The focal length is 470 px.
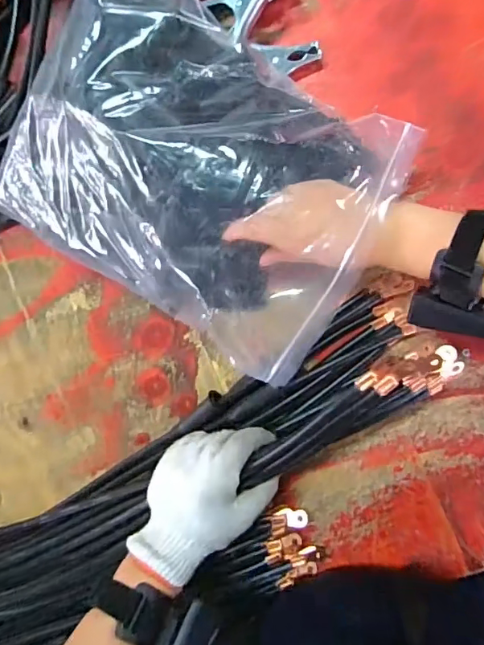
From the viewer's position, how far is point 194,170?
0.343 meters

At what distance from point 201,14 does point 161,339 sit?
1.058 ft

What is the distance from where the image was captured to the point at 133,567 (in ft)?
1.435

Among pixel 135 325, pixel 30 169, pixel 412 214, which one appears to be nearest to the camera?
pixel 412 214

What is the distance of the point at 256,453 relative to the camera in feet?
1.424

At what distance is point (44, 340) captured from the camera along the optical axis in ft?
1.779

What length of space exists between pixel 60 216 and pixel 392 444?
0.402 metres

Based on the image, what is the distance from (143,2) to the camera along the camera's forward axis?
352 mm

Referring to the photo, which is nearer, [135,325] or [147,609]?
[147,609]

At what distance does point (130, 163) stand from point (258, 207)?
0.343ft

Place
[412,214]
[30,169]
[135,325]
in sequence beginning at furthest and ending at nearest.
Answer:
[135,325] > [30,169] > [412,214]

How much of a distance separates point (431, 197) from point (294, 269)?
162 mm

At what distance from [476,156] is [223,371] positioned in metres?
0.352

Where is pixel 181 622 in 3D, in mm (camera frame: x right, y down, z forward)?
(-46, 241, 436)

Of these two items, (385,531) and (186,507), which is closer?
(186,507)

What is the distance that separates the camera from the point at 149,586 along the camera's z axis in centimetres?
42.2

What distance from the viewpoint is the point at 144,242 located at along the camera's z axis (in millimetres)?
389

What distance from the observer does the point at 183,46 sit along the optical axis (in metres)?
0.352

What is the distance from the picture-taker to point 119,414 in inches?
21.56

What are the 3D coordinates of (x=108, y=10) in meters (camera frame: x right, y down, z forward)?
(-0.104, -0.243, 0.344)

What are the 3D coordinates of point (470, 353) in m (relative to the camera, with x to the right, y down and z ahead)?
(0.241, 0.031, 0.480)

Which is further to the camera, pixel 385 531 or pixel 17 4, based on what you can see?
pixel 385 531

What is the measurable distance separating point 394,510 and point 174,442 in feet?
0.821
